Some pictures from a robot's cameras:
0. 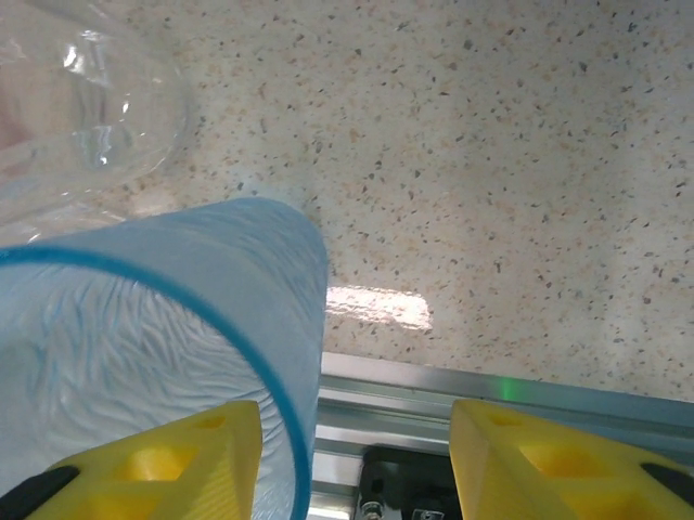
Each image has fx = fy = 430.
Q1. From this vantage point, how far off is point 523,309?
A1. About 21.0 centimeters.

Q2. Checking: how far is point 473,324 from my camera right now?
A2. About 21.3 centimeters.

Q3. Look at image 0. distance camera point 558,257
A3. About 20.2 centimeters.

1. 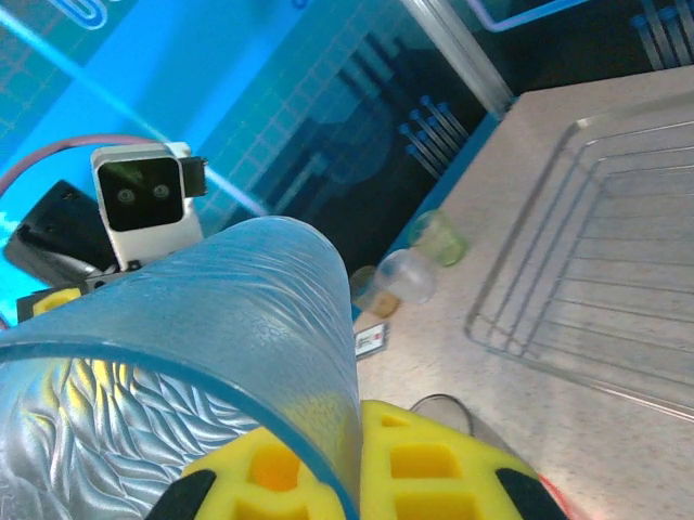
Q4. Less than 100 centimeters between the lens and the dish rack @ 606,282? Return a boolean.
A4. True

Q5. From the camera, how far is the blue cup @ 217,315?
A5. About 7.8 centimeters.

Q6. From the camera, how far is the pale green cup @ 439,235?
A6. About 68.2 centimeters.

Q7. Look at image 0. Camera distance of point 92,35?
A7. About 18.4 centimeters.

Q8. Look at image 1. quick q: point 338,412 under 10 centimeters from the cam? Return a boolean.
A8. True

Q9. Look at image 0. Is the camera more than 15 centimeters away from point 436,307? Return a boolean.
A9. True

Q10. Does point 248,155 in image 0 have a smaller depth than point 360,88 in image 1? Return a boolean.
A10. True

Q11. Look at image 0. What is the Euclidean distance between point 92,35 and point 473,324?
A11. About 22.0 centimeters.

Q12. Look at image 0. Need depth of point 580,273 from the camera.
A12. About 20.4 centimeters.

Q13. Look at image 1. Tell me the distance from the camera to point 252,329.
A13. About 7.8 centimeters.

